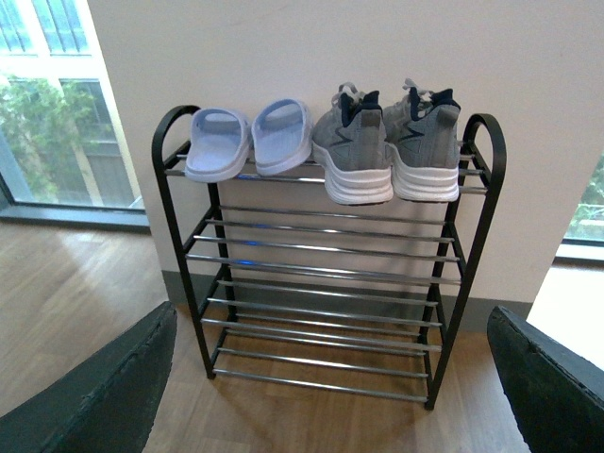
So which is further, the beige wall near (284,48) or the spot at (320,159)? the beige wall near (284,48)
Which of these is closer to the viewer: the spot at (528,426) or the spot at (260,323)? the spot at (528,426)
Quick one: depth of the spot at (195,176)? 56.4 cm
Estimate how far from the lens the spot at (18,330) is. 99.7 cm
